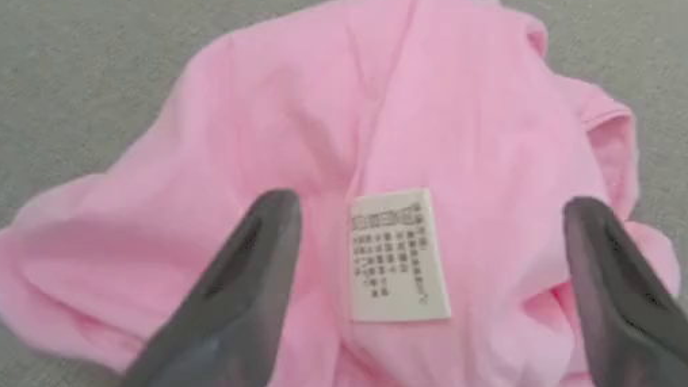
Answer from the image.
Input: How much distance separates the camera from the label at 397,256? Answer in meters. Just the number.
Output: 0.143
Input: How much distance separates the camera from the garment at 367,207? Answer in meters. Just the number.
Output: 0.148
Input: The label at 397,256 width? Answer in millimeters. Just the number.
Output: 20
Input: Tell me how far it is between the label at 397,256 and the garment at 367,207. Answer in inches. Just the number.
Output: 0.5
